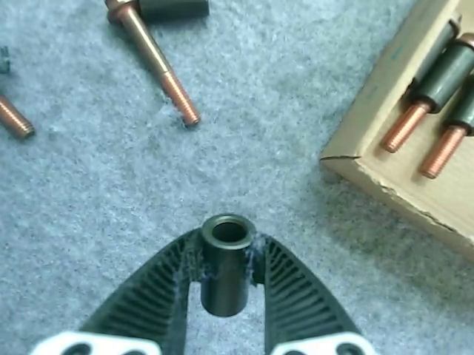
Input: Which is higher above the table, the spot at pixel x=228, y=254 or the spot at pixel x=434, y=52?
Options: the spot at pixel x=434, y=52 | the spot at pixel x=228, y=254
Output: the spot at pixel x=228, y=254
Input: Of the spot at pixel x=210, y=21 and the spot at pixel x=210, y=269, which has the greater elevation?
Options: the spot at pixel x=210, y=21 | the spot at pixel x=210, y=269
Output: the spot at pixel x=210, y=269
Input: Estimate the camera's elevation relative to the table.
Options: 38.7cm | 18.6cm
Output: 18.6cm
